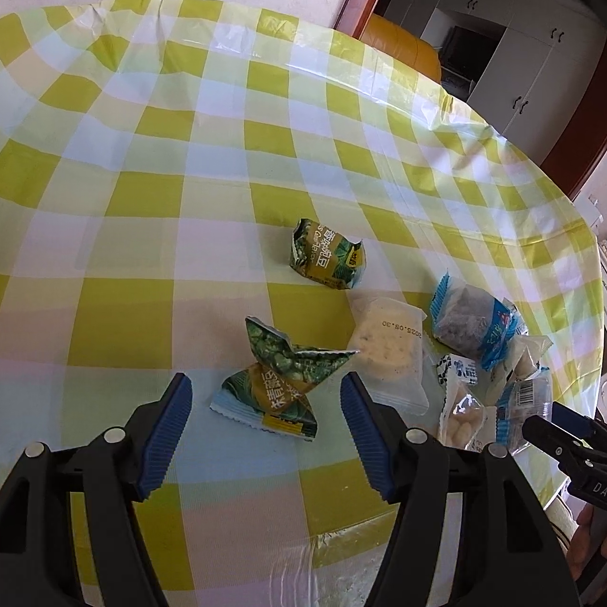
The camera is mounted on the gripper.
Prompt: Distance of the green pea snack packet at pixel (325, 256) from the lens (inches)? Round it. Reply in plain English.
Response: The depth of the green pea snack packet at pixel (325, 256) is 7 inches.

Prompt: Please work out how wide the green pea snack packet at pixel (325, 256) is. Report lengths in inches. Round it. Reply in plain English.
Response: The real width of the green pea snack packet at pixel (325, 256) is roughly 2 inches.

